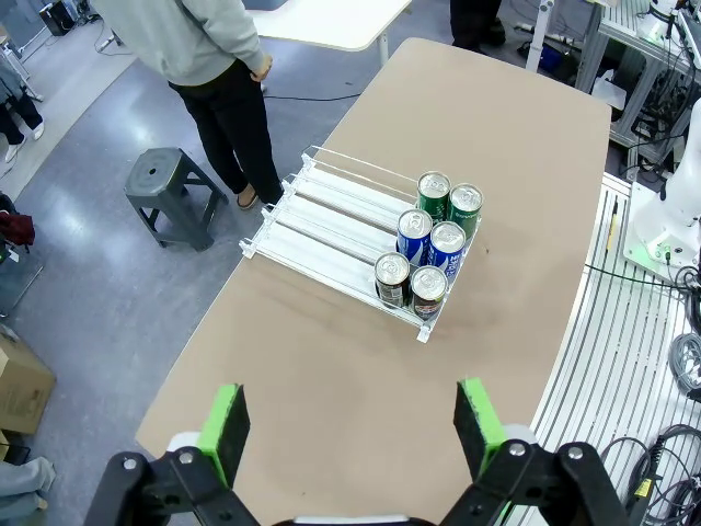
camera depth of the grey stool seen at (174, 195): 59 inches
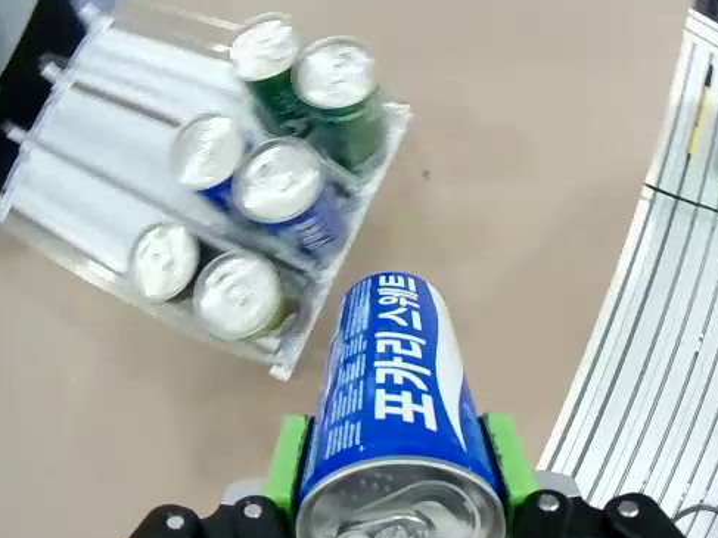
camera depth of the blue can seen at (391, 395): 5 inches
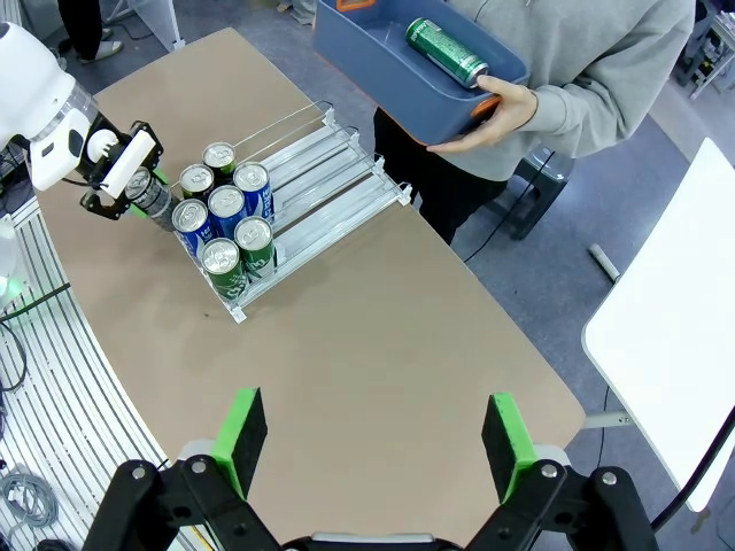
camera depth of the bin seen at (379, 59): 20 inches
